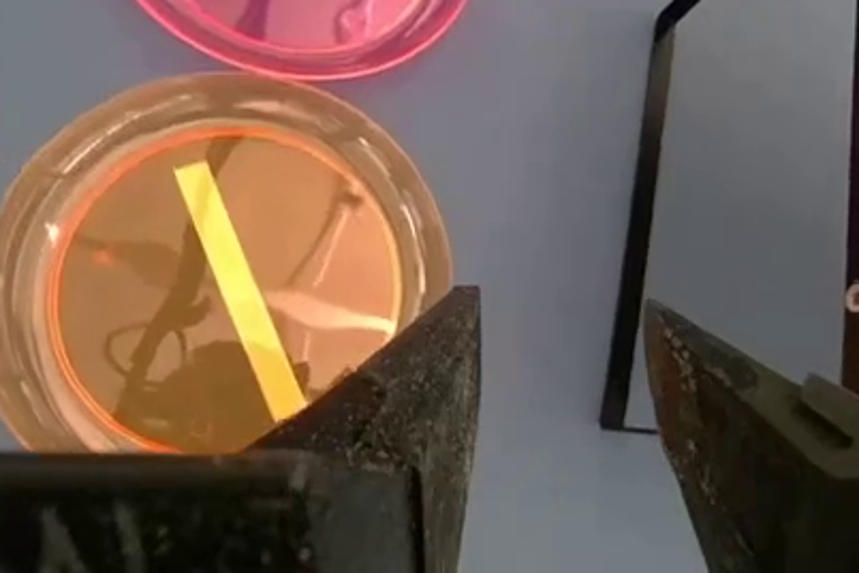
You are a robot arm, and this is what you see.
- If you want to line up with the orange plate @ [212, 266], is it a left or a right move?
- left
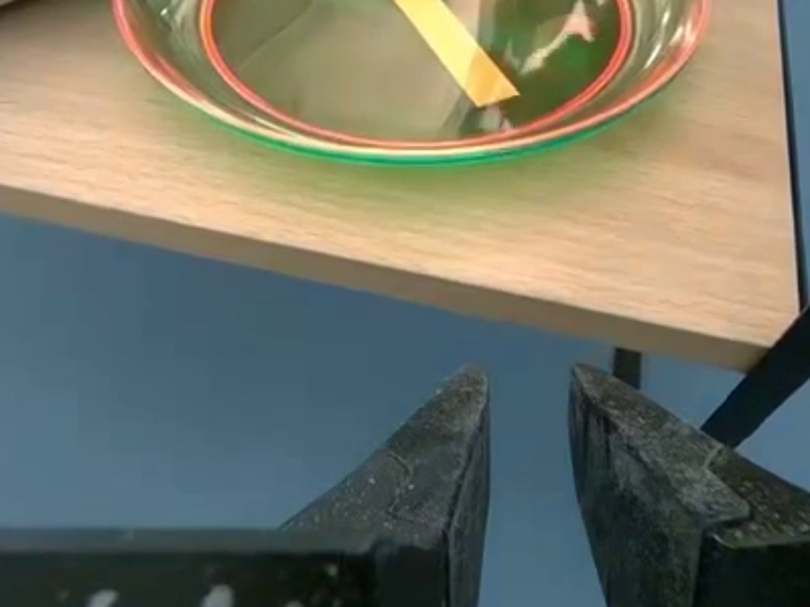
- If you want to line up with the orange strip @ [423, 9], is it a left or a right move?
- left
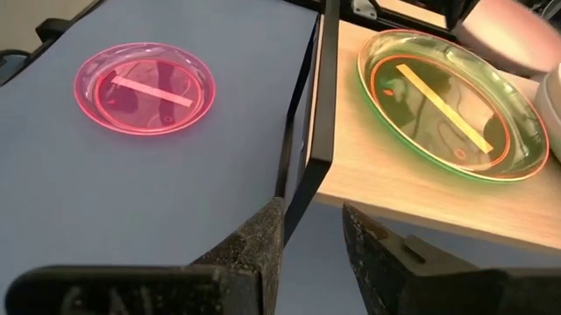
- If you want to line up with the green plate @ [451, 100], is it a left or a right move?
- right
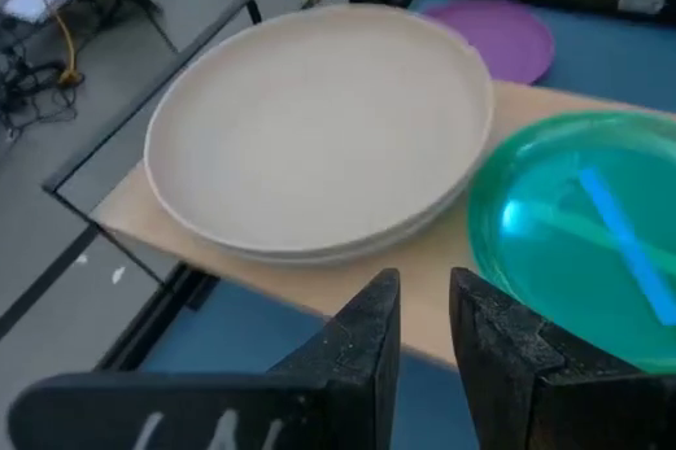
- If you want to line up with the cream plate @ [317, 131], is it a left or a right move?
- left
